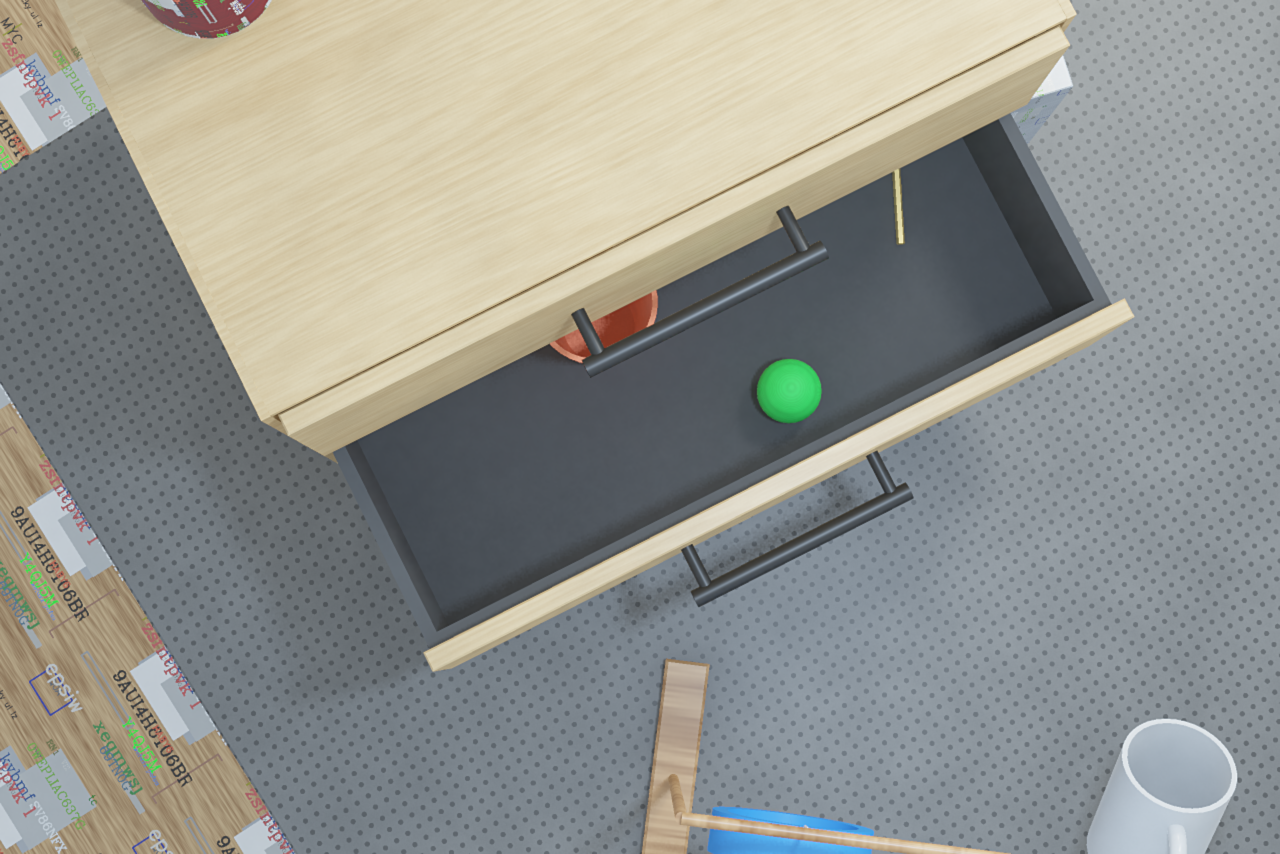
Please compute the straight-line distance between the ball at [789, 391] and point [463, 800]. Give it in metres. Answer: 0.38
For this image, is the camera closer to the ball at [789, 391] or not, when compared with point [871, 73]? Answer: no
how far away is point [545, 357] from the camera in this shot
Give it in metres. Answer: 1.41
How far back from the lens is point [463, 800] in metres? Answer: 1.53
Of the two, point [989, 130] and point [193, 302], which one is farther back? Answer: point [193, 302]
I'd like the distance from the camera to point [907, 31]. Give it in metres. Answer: 1.14
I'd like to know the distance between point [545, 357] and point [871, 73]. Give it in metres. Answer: 0.35
